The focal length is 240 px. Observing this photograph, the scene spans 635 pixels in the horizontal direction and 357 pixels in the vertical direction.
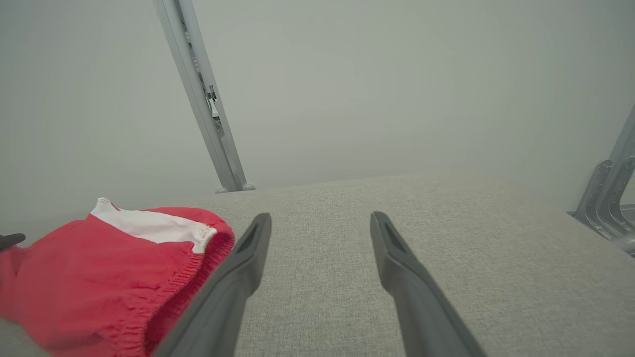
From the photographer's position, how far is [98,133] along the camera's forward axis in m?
0.615

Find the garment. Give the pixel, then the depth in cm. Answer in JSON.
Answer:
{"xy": [99, 278], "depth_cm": 17.9}

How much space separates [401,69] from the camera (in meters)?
0.530

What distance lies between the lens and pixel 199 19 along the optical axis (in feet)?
1.633

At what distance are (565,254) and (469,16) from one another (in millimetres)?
503

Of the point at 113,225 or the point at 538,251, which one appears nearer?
the point at 538,251

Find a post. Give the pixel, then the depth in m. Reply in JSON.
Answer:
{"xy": [204, 99], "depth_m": 0.579}

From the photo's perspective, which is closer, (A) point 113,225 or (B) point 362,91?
(A) point 113,225

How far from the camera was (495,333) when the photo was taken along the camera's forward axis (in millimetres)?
149

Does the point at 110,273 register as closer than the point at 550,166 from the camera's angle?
Yes

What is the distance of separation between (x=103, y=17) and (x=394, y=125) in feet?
2.215

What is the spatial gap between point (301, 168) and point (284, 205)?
343 mm

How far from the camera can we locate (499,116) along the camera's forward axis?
0.565 metres

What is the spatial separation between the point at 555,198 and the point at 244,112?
87.7 centimetres

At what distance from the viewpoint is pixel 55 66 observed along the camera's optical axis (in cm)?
53.6

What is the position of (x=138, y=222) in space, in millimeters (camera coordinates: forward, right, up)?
(264, -194, -28)

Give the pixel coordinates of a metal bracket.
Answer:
(610, 199)

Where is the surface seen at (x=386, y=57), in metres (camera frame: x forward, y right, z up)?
(0.519, 0.150, 0.298)

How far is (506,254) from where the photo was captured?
20.8cm

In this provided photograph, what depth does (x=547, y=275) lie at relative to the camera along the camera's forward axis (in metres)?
0.185
